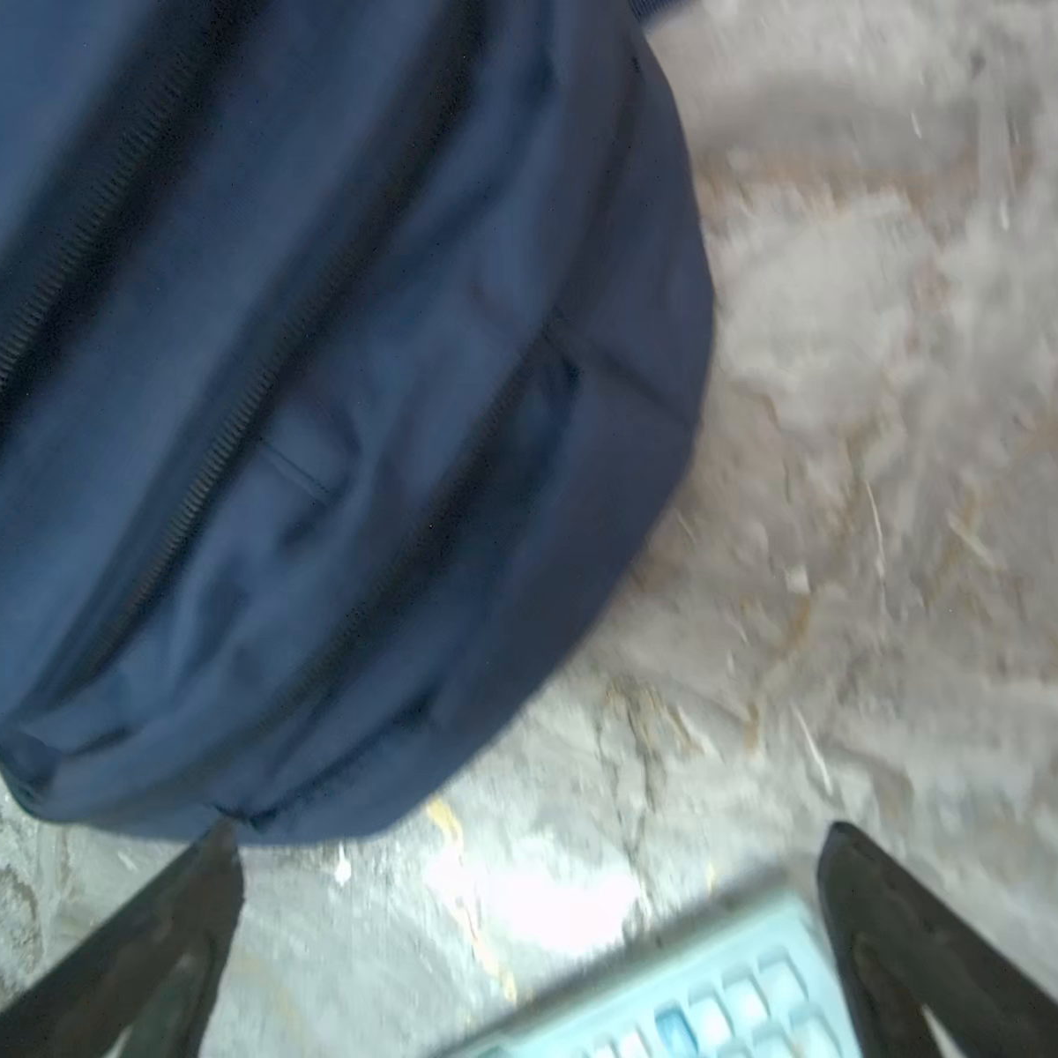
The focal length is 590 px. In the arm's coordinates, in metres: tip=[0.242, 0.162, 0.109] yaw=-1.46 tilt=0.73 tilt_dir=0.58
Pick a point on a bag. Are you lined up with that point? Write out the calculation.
Bag: at (213, 394)
Where the gripper would land if it went straight down: (642, 742)
Gap right in the picture ≈ -0.060 m
Gap up in the picture ≈ 0.076 m
Picture right, in the arm's axes = (cos(yaw), sin(yaw)) = (cos(-1.46), sin(-1.46)) = (0.111, -0.994)
Picture up, in the arm's axes = (-sin(yaw), cos(yaw)) = (0.994, 0.111)
Move = gap right × picture right + gap up × picture up = -0.060 × (0.111, -0.994) + 0.076 × (0.994, 0.111) = (0.069, 0.068) m
Target = tip + move = (0.242, 0.162) + (0.069, 0.068) = (0.311, 0.230) m
Distance to move = √(0.069² + 0.068²) = 0.097 m
Lined up (within 0.02 m)? 0.097 ≥ 0.02, so no
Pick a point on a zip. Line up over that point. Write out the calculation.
Zip: at (131, 130)
Where the gripper would land if it went straight down: (642, 742)
Gap right in the picture ≈ -0.065 m
Gap up in the picture ≈ 0.119 m
Picture right, in the arm's axes = (cos(yaw), sin(yaw)) = (cos(-1.46), sin(-1.46)) = (0.111, -0.994)
Picture up, in the arm's axes = (-sin(yaw), cos(yaw)) = (0.994, 0.111)
Move = gap right × picture right + gap up × picture up = -0.065 × (0.111, -0.994) + 0.119 × (0.994, 0.111) = (0.111, 0.078) m
Target = tip + move = (0.242, 0.162) + (0.111, 0.078) = (0.353, 0.240) m
Distance to move = √(0.111² + 0.078²) = 0.136 m
Lined up before moving (within 0.02 m)? 0.136 ≥ 0.02, so no
